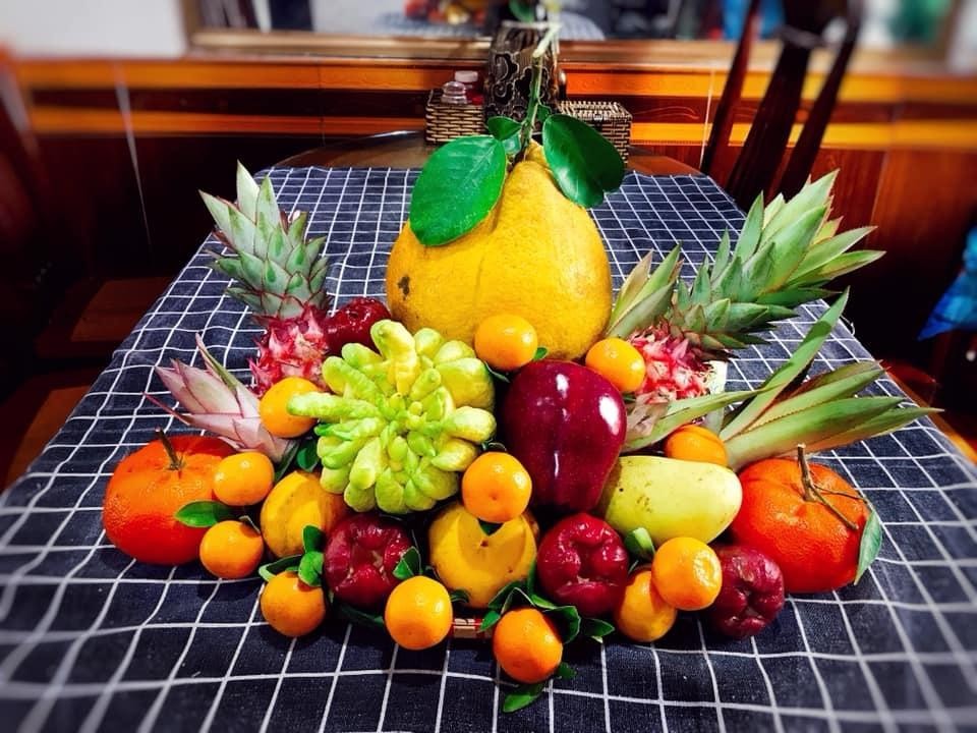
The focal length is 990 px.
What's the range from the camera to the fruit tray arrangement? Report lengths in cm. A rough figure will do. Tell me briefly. Approximately 65 cm.
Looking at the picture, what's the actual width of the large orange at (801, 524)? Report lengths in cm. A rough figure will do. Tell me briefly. Around 7 cm, I'd say.
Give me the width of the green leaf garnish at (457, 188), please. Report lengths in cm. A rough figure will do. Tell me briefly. About 5 cm across.
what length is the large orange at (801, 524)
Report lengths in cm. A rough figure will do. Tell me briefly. 10 cm, roughly.
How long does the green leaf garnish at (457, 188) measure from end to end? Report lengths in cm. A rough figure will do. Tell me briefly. Roughly 9 cm.
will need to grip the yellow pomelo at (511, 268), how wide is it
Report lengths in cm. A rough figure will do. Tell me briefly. Close to 16 cm.
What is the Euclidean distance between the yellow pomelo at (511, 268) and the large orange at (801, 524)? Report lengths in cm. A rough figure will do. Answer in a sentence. I get 26 cm.
